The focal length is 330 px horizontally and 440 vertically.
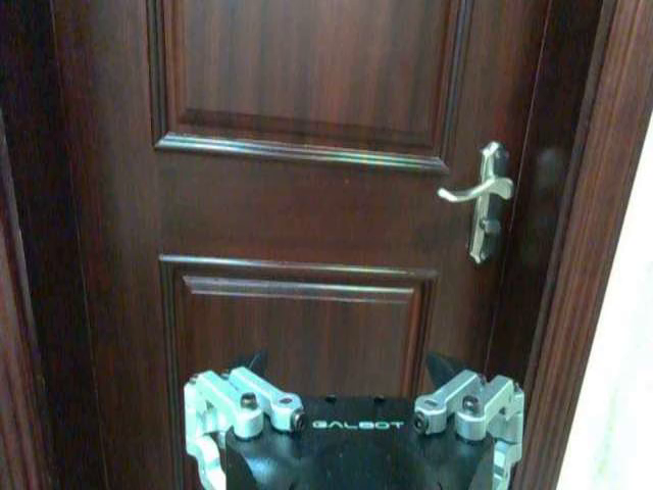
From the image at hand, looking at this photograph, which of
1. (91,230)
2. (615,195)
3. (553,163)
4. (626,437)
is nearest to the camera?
(615,195)

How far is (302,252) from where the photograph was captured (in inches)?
21.04

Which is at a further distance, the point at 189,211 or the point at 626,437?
the point at 626,437

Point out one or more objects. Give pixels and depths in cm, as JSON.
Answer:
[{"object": "dark wooden door", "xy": [306, 204], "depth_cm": 51.8}]

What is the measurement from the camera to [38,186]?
422 mm

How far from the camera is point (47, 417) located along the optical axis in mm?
458

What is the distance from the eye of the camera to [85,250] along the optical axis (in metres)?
0.50

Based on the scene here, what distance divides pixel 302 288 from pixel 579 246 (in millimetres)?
397

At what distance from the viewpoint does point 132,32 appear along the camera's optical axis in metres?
0.45

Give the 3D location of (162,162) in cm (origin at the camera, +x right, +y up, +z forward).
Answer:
(-24.7, 9.5, 48.8)

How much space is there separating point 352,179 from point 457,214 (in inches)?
7.07

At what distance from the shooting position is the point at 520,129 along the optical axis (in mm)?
517

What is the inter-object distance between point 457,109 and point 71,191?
0.58 m

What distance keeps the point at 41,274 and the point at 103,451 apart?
28.6cm

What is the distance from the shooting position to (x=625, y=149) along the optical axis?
0.42 m

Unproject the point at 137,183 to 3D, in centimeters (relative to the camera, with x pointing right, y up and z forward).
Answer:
(-28.7, 7.3, 49.1)

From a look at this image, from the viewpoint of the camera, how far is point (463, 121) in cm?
51.0

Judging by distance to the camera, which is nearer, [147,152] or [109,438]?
[147,152]
